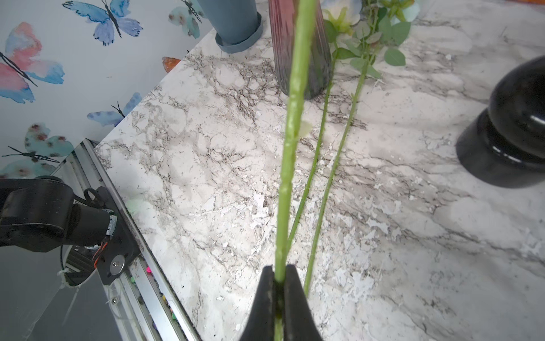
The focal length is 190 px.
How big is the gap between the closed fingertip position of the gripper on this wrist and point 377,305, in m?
0.201

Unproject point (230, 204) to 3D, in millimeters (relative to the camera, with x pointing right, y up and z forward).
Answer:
(-74, -56, 328)

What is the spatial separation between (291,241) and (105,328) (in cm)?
31.8

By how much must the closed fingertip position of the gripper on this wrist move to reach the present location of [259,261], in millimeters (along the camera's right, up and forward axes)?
(-21, -74, 183)

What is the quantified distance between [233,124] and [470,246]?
398 millimetres

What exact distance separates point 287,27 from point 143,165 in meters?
0.391

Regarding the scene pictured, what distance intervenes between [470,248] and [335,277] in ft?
0.514

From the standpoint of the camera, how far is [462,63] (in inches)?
12.31

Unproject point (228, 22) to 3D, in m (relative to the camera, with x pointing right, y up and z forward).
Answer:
(-0.105, 0.319, 0.446)

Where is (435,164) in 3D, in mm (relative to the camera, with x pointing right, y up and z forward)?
(224, 6, 264)

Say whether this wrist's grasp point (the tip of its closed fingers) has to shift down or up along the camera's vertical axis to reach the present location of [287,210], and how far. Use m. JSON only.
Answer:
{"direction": "up", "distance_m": 0.033}

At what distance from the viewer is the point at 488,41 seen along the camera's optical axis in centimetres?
31.5

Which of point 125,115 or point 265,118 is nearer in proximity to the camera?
point 265,118

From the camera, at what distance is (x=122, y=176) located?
432 mm

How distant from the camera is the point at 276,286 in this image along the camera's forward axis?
0.082m

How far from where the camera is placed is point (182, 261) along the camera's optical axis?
31.2 centimetres

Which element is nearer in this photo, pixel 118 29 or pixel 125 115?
pixel 118 29

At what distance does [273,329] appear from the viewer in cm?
6.3

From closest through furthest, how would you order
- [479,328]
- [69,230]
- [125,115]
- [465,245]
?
[479,328] < [465,245] < [69,230] < [125,115]

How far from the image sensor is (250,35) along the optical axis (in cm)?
48.9

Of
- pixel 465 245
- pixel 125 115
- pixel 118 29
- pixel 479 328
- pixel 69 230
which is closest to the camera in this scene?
pixel 479 328

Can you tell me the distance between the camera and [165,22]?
0.544 m

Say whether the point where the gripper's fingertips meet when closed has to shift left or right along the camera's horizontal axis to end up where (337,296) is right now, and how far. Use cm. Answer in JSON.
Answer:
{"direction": "right", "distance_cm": 7.8}

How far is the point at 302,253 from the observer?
267 millimetres

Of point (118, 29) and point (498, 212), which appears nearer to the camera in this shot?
point (498, 212)

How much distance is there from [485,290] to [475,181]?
0.119m

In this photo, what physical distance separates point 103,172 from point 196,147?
251 millimetres
